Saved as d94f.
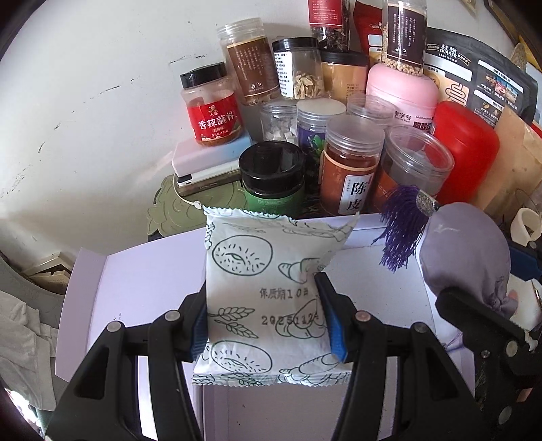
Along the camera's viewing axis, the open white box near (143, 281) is 184 millimetres out.
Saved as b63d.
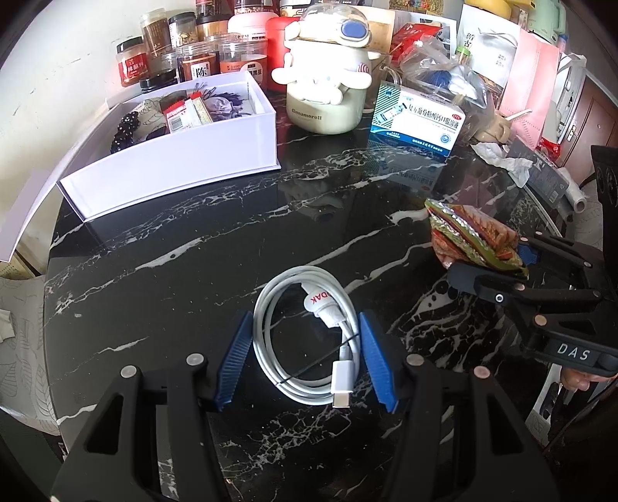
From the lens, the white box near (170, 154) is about 168 millimetres away.
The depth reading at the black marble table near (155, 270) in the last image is 150 millimetres.
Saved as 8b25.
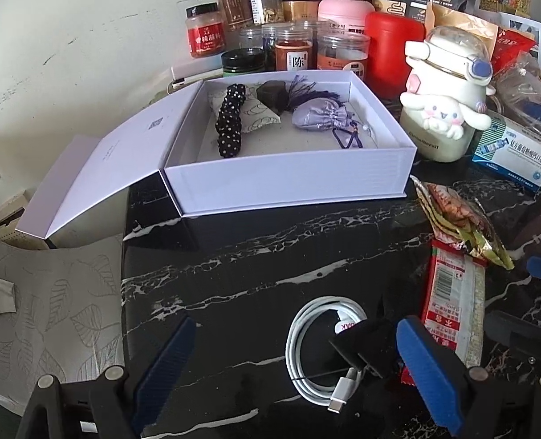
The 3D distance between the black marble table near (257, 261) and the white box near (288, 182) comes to 74 millimetres.
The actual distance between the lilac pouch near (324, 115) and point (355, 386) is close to 294 millimetres.
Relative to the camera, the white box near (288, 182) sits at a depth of 239 millimetres.
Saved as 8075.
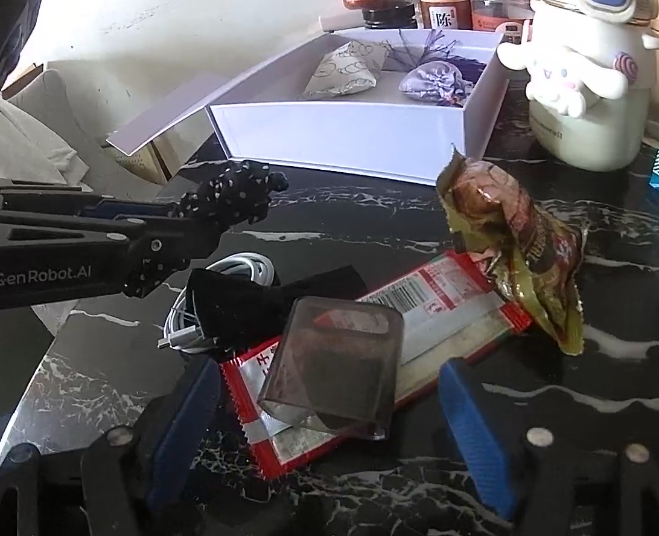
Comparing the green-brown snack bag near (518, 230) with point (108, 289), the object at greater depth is the green-brown snack bag near (518, 230).
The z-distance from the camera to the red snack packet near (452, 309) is 167 millimetres.
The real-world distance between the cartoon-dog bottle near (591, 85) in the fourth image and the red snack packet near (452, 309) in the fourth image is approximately 157 millimetres.
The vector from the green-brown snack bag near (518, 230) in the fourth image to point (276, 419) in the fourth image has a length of 134 millimetres.
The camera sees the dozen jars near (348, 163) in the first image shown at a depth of 180 millimetres.
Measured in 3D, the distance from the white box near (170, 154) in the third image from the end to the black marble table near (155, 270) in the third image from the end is 98 millimetres.
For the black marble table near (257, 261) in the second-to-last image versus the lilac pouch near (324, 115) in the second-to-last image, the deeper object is the lilac pouch.
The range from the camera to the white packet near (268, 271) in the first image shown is 85 millimetres.
